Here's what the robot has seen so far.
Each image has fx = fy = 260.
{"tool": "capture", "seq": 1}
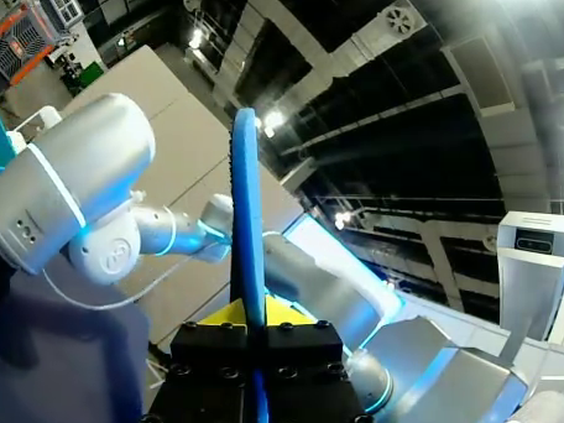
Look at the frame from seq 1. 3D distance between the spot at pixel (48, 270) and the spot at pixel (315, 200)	8.57 m.
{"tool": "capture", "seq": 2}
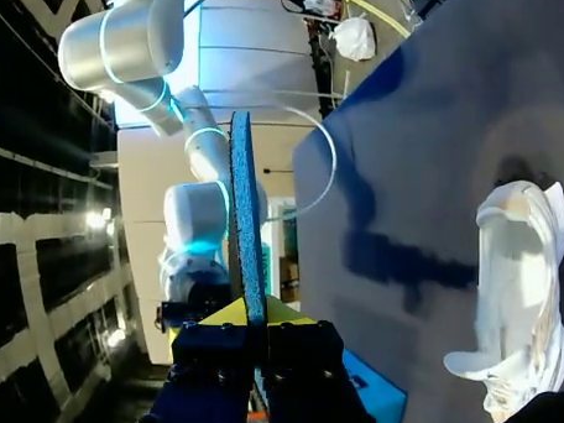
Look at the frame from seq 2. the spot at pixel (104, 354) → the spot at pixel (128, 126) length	7.66 m.
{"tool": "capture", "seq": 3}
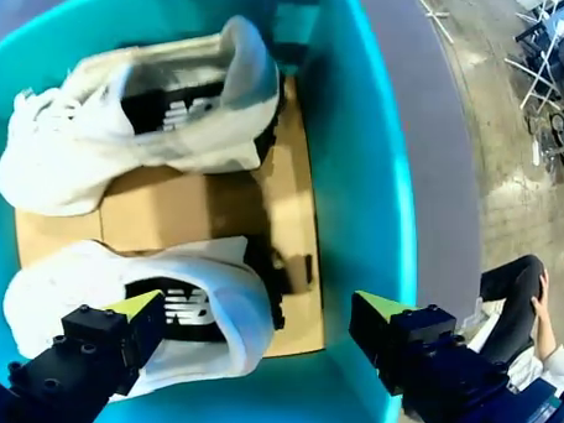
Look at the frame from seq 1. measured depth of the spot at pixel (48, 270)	0.50 m.
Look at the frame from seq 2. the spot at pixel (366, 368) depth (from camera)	0.50 m.
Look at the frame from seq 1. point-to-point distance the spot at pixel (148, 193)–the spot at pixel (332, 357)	2.20 m.
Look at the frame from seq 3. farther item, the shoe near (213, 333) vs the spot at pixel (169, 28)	The shoe near (213, 333).
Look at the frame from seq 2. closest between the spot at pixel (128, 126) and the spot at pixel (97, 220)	The spot at pixel (128, 126).
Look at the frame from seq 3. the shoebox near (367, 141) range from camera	0.13 m.
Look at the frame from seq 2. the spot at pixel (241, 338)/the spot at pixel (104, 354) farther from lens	The spot at pixel (104, 354).
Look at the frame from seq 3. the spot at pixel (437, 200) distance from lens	0.27 m.
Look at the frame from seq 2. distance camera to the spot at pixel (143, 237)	2.01 m.
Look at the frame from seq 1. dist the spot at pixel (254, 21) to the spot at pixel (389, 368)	7.25 m.
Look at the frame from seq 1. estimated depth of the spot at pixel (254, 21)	5.42 m.
